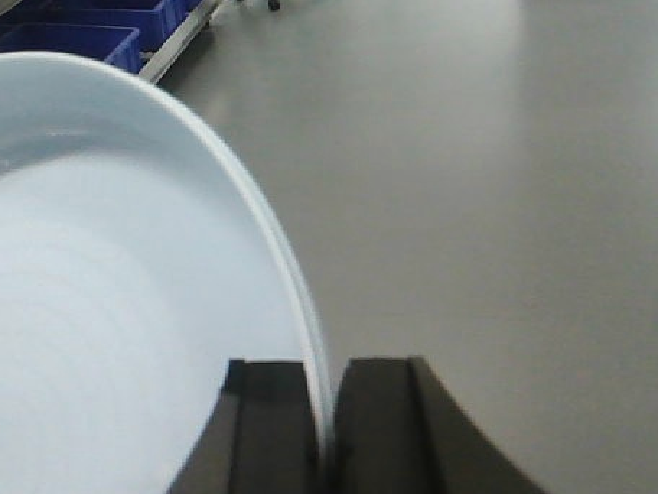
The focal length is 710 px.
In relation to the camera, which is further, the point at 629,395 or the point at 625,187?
the point at 625,187

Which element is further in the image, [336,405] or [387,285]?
[387,285]

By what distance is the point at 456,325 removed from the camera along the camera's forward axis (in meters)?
1.525

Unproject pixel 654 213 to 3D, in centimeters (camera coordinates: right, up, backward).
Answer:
(74.5, 7.9, -165.4)

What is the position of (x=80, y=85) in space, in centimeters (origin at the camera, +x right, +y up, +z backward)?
(-5.7, 3.7, -16.2)

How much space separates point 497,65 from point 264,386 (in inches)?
99.05

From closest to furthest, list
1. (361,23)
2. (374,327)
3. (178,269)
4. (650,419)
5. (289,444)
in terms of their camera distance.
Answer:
(289,444) < (178,269) < (650,419) < (374,327) < (361,23)

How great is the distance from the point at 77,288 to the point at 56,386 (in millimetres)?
24

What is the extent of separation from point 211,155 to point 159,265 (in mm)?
34

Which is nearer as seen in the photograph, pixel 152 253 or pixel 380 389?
pixel 380 389

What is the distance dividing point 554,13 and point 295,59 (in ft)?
3.489

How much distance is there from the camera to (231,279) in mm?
160

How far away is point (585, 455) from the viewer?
121.5cm

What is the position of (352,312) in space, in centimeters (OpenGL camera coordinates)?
(5.4, -15.0, -163.8)

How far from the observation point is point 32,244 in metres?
0.181

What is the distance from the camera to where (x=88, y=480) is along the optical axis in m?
0.174

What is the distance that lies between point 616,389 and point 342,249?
2.488 ft

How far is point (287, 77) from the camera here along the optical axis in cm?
291.3

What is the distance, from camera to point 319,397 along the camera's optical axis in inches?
4.24

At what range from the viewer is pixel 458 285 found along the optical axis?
63.81 inches

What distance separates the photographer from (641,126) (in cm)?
194.2

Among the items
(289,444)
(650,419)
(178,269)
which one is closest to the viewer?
(289,444)

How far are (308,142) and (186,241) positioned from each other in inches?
88.29
